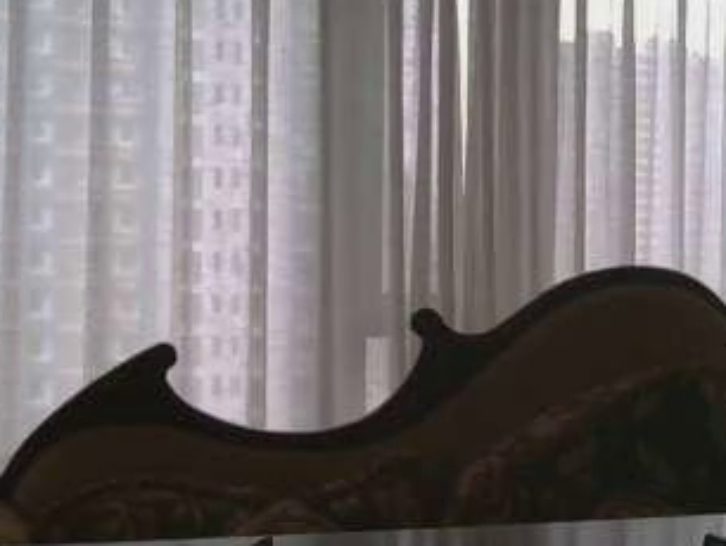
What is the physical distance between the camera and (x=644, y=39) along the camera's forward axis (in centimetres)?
280.3

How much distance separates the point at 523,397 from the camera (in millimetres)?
1978

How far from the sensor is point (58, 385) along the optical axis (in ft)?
7.94

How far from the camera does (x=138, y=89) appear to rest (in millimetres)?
2498

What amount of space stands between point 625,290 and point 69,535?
1.25 m

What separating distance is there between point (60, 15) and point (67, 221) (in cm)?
51.9

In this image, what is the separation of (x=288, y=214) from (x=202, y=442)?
845mm

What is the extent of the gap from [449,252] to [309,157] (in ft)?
1.54

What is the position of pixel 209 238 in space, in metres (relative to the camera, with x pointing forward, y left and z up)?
(2.518, 0.399, 0.088)

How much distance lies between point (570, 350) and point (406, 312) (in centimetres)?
67.2

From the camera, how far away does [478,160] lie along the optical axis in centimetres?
268.1

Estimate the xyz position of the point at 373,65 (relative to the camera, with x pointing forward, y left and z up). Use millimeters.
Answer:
(2623, -33, 569)

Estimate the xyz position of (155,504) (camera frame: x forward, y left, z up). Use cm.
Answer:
(165.6, 36.4, -40.8)

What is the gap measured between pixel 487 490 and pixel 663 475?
0.36m

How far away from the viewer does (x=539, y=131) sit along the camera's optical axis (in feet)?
8.95

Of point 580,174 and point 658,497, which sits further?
point 580,174

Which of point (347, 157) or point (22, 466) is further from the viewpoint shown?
point (347, 157)

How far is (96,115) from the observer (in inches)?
97.41

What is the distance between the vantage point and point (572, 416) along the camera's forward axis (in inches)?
71.89

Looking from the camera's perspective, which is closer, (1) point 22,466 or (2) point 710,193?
(1) point 22,466

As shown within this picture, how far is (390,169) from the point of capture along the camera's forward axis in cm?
262.1
